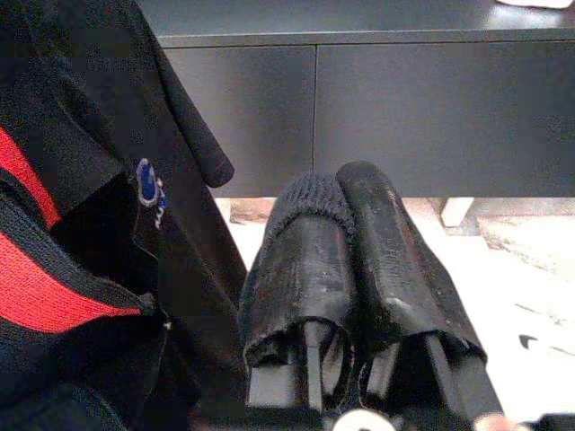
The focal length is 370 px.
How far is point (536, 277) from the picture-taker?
84.1cm

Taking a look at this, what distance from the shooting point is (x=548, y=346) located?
29.27 inches

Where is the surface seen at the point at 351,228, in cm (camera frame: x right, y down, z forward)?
(1.1, 0.3, 6.6)

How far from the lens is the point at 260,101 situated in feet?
1.879

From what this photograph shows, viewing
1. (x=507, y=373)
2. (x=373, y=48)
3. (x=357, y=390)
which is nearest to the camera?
(x=357, y=390)

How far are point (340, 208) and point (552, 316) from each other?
0.934 meters

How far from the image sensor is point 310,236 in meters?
0.061

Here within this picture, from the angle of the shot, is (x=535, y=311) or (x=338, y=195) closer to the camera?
(x=338, y=195)

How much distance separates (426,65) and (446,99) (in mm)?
71

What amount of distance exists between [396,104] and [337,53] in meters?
0.129

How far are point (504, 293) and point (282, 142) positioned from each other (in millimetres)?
612

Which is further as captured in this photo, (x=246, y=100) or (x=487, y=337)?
(x=487, y=337)

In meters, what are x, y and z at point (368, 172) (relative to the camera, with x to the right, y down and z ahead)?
(0.018, -0.008, 0.084)

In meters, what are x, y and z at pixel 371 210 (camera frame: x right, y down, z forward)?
(0.016, 0.000, 0.069)

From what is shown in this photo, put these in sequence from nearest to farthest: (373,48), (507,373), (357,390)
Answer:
(357,390) → (373,48) → (507,373)

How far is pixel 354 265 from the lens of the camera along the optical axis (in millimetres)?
62

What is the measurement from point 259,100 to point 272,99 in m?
0.021

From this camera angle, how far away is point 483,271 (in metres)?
0.855

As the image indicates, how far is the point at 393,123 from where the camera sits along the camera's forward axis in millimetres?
596

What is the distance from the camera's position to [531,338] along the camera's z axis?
2.471 ft

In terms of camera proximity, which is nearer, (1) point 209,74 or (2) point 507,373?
(1) point 209,74

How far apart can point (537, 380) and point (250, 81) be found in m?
0.767

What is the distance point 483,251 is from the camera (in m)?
0.888
